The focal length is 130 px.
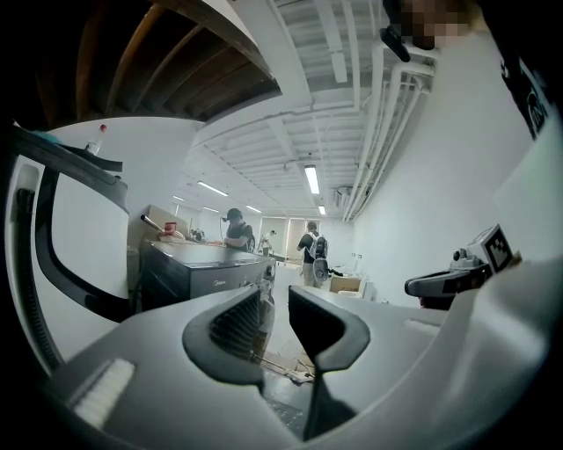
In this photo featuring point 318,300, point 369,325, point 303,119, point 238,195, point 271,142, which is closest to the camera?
point 369,325

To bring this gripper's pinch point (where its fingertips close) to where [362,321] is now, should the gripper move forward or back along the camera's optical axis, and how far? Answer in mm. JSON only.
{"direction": "back", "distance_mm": 68}

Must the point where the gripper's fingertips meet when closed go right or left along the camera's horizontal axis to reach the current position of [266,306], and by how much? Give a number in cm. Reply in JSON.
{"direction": "left", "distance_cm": 6.6}

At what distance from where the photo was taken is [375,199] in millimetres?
2557

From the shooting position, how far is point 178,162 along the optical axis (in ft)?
4.692

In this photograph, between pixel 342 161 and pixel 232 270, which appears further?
pixel 342 161

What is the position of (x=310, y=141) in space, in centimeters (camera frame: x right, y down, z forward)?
(56.3, -139.5, 198.6)

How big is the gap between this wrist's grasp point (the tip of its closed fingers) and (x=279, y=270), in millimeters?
3643

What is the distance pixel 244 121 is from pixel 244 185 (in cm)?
278.6

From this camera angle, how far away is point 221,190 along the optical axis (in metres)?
4.207

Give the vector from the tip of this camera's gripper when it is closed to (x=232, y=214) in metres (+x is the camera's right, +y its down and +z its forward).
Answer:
(-0.637, -0.176, 1.690)

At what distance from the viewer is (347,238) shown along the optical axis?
4.236 m

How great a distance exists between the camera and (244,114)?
1332 millimetres

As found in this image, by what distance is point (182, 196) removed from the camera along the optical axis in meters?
4.105

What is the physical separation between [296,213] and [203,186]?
10.794ft

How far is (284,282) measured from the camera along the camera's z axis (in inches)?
135.35

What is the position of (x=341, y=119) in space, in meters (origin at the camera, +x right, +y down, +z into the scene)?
(0.876, -1.431, 1.425)

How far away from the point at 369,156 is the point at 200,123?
2.668 metres

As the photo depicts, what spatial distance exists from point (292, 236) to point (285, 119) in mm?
3631

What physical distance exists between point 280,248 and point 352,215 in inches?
110.22

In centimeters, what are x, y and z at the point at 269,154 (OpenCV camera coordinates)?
(-16.2, -142.4, 252.6)

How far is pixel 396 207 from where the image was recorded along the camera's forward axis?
1.597m

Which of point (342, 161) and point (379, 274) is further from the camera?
point (342, 161)

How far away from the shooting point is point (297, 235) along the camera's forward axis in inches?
181.31

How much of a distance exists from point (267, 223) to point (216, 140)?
3.364 meters

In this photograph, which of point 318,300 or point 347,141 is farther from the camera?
point 347,141

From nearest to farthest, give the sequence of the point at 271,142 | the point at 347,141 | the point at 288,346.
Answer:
the point at 288,346, the point at 347,141, the point at 271,142
